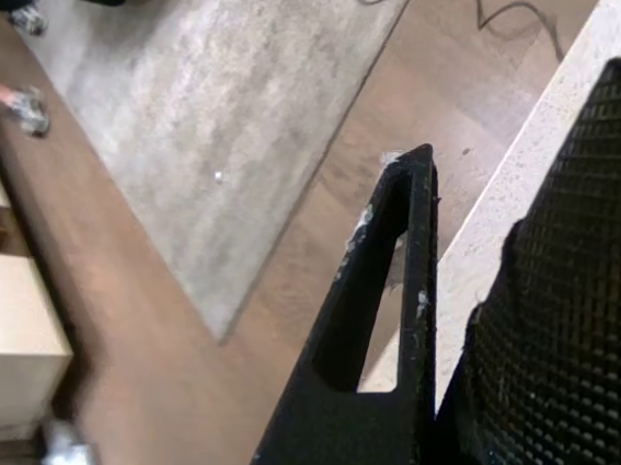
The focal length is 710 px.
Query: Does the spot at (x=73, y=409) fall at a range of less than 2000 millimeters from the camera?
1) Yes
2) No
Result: 2
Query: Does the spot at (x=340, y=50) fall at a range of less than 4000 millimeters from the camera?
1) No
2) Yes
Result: 2
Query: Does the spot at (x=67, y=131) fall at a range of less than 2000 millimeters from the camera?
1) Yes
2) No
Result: 2
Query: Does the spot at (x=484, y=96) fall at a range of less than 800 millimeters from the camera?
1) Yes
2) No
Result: 2
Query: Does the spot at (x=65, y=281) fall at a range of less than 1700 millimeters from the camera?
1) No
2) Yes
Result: 1
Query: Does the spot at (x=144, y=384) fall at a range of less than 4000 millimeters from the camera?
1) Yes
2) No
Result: 1
